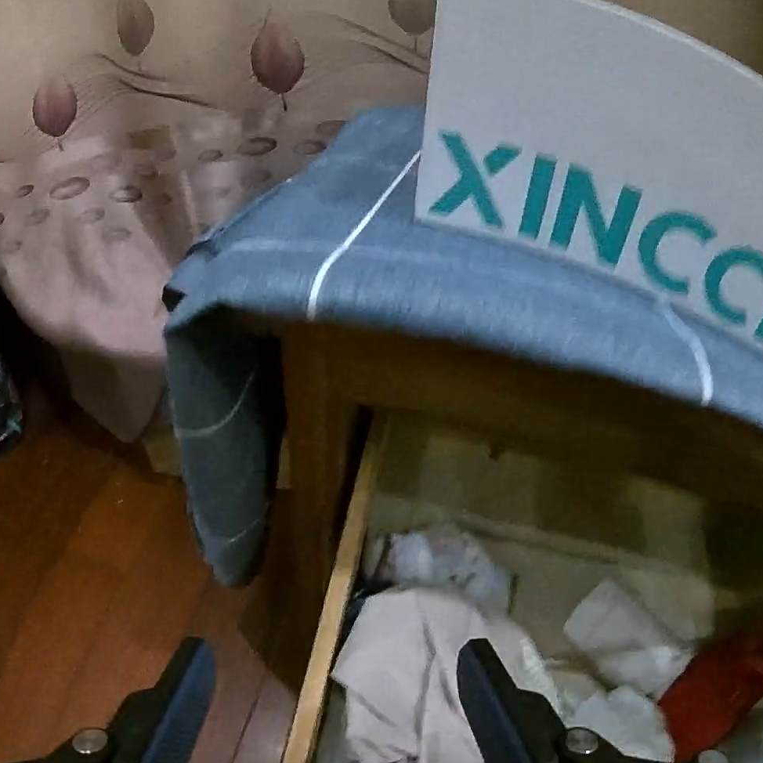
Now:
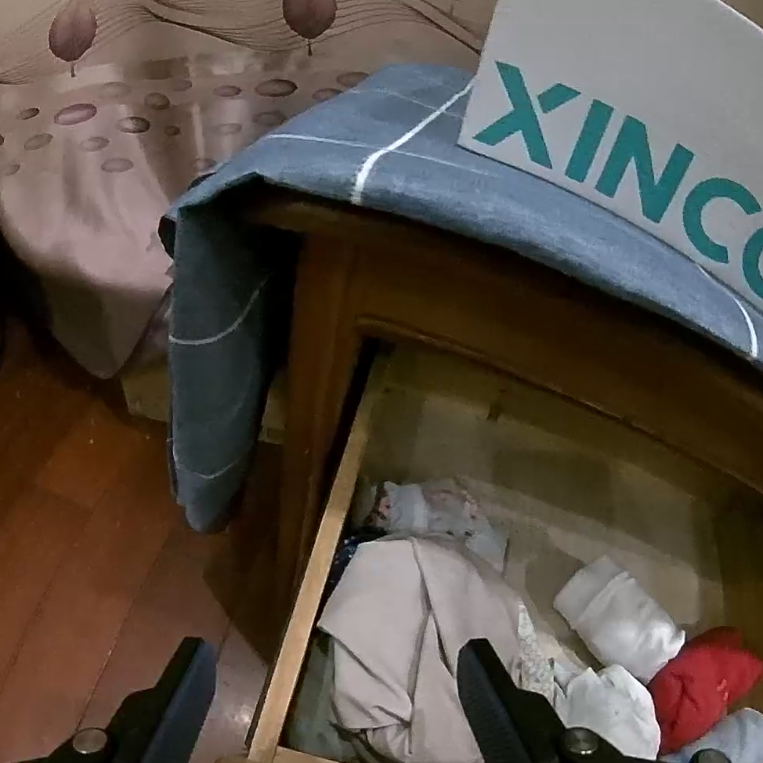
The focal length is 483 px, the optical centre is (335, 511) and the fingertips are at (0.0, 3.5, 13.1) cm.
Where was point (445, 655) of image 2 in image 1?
[449, 694]
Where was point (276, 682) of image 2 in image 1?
[297, 727]
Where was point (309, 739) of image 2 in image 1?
out of view
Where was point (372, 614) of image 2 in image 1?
[380, 662]
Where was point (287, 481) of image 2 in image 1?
[302, 539]
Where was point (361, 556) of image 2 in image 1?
[368, 609]
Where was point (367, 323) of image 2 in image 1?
[352, 400]
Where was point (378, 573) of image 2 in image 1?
[384, 624]
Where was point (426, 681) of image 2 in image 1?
[432, 718]
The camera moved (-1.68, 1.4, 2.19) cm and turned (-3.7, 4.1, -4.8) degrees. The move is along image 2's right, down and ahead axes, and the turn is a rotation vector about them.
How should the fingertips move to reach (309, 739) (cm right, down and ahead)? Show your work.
In image 1: out of view, so can't triangulate
Depth by eye: about 21.8 cm
Right of the camera: about -1.3 cm
Down from the camera: about 11.2 cm
From the fingertips = (right, down, depth) - fingertips = (-1.3, 11.2, 21.8) - (0.0, 3.5, 13.1) = (-1.3, 7.7, 8.7) cm
If I closed now, would that point be between the fingertips? no
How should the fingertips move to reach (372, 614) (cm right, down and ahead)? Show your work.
In image 1: (380, 662)
Lens distortion: small
Without the rotation = (380, 662) rotated by (3.7, -4.1, 4.8) degrees = (334, 630)
Parallax in x = 334 - 372 = -38 px
Pixels from centre = 334 - 335 = -1 px
Depth = (focal length * move right - pixels from centre * move ahead) / parallax = (483 * (-1.68) - (-1) * 2.19) / (-38) = (-811.44 - (-2.19)) / (-38) = -809.25 / (-38) = 21.3 cm
Right of the camera = (x - centre x) * depth / focal length = (372 - 335) * 21.3 / 483 = 1.6 cm
Down from the camera = (y - centre y) * depth / focal length = (614 - 511) * 21.3 / 483 = 4.5 cm
From the fingertips = (right, down, depth) - fingertips = (1.6, 4.5, 21.3) - (0.0, 3.5, 13.1) = (1.6, 1.0, 8.2) cm
If I closed now, would that point be between the fingertips? no
